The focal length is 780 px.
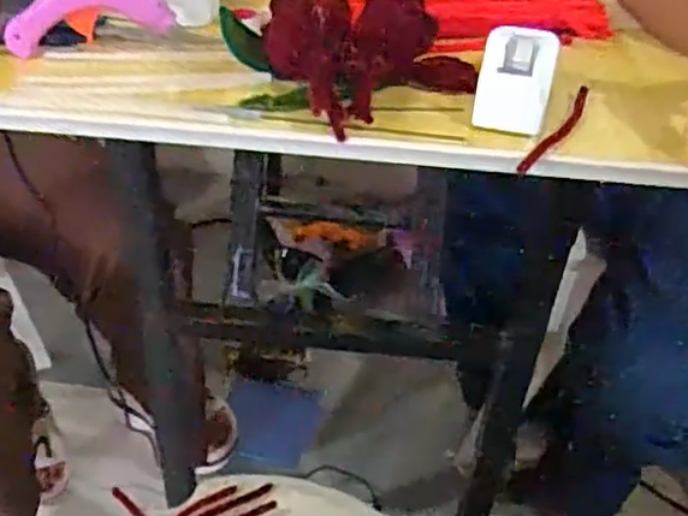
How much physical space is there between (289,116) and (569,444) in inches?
28.27

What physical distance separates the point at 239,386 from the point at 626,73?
81.5cm

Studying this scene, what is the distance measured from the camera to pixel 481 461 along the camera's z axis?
1.127 m

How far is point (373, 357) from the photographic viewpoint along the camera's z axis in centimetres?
130.6

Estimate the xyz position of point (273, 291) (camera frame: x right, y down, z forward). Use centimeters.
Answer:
(-12.2, 5.9, 136.1)

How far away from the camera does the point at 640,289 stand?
1.032 metres

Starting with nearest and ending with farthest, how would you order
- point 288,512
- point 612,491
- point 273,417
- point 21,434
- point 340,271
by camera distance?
point 288,512
point 21,434
point 612,491
point 273,417
point 340,271

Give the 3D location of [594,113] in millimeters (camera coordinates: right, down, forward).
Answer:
(193, -111, 604)

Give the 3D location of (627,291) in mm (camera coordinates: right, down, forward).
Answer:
(372, 44, 1037)

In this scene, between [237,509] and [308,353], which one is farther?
[308,353]

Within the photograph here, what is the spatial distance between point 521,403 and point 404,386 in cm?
23.2

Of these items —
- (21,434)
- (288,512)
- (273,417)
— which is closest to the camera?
(288,512)

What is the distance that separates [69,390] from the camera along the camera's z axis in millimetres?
1315

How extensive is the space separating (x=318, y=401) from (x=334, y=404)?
28 mm

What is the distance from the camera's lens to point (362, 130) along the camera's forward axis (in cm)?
55.0

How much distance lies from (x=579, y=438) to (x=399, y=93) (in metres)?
0.667

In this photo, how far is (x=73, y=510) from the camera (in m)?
1.098

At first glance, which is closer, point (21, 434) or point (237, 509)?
point (237, 509)

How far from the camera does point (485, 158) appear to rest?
0.545 metres

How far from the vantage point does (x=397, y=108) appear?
22.69 inches

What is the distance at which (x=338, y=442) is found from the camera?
1247mm

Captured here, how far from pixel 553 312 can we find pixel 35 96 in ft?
2.439

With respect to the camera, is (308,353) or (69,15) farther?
(308,353)
